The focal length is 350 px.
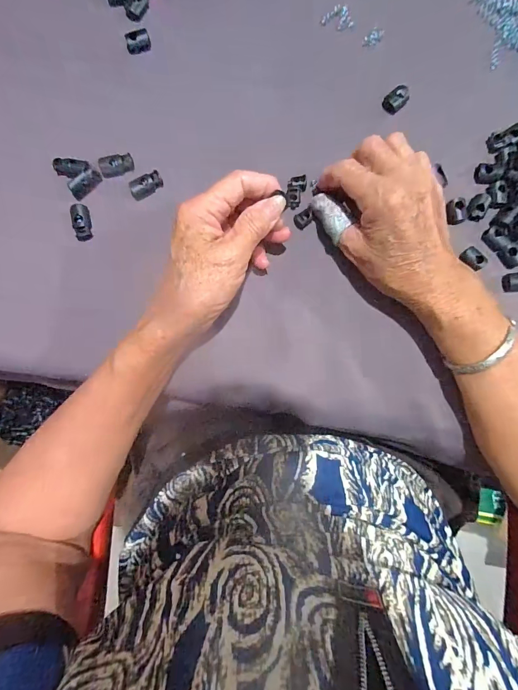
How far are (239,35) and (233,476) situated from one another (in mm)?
688

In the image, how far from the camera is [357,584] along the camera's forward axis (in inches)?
8.23

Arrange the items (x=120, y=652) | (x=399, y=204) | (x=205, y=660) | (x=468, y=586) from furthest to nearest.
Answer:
1. (x=468, y=586)
2. (x=399, y=204)
3. (x=120, y=652)
4. (x=205, y=660)

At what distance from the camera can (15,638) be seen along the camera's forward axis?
184 millimetres

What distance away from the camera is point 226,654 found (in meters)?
0.166

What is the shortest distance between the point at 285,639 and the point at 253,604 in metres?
0.023

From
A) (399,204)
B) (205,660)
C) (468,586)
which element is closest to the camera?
(205,660)

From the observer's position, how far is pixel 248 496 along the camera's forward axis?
28.5 centimetres

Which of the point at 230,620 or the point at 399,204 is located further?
the point at 399,204

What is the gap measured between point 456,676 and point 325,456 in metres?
0.156

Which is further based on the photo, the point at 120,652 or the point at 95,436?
the point at 95,436

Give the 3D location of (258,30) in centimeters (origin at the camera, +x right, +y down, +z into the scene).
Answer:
(-0.1, -52.5, 58.5)

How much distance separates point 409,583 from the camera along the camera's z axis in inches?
8.58

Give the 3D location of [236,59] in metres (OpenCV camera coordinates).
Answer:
(-0.039, -0.488, 0.597)

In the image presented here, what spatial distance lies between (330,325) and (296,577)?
186mm

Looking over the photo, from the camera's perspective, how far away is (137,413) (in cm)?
27.2

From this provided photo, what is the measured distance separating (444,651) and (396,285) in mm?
219

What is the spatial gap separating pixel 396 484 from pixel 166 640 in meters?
0.213

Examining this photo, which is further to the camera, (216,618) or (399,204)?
(399,204)

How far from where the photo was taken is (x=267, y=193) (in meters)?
0.252

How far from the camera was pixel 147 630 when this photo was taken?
0.189 meters

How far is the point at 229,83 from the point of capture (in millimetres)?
610

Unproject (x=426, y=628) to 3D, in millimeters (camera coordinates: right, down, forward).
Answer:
(92, 156, 192)
